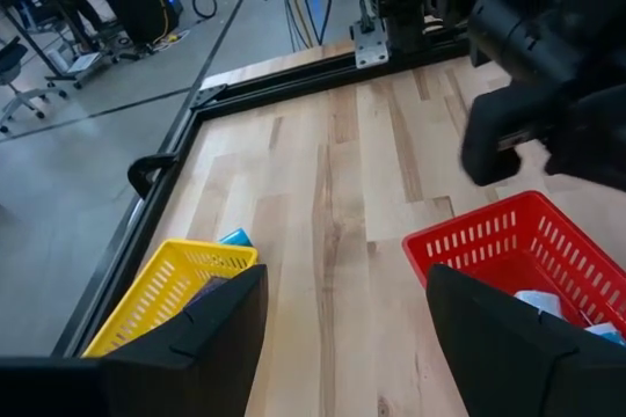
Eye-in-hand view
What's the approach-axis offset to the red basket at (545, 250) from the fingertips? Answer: About 15.7cm.
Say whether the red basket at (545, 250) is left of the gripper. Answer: No
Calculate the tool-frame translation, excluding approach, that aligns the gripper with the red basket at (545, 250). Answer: 16.1cm to the right and 6.8cm down.
